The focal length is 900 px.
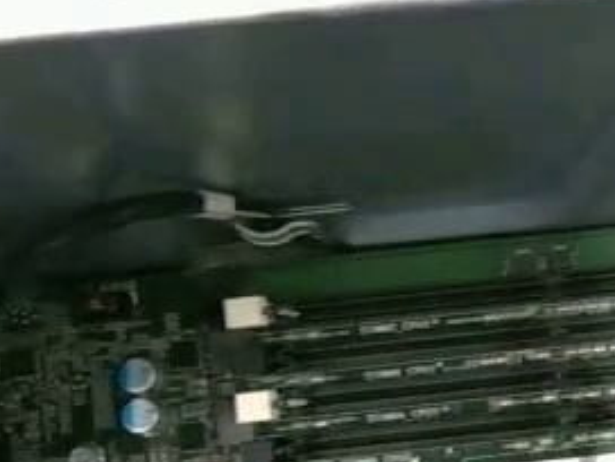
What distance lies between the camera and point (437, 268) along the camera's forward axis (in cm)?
20.8

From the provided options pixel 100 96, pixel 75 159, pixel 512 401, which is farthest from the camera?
pixel 512 401

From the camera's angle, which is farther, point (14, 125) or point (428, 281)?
point (428, 281)

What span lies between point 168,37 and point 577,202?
137mm

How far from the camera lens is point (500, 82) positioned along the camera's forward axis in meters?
0.118

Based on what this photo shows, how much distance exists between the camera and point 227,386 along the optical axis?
0.677 ft

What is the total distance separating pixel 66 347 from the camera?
0.689 feet

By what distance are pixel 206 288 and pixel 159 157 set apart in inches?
2.93

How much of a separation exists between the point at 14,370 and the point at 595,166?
13.5 cm

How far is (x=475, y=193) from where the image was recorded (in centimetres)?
17.5

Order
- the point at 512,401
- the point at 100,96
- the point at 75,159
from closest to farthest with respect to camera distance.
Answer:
the point at 100,96 → the point at 75,159 → the point at 512,401

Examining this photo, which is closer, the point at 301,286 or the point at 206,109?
the point at 206,109

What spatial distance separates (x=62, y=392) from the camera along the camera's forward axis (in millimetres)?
208

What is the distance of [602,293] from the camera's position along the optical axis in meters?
0.205

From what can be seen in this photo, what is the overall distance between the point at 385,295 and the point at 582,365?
0.159 feet

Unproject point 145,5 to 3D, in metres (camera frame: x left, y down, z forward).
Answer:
(0.011, -0.015, 0.065)

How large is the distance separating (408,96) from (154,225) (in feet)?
0.230

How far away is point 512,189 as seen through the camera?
174mm

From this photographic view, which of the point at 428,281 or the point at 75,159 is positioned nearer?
the point at 75,159

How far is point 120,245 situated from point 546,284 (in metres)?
0.095

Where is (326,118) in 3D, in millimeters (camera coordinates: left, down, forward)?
(-3, -15, 130)

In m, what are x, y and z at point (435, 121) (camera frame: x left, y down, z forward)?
(-0.019, -0.016, 0.134)

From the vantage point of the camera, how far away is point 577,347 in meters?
0.202
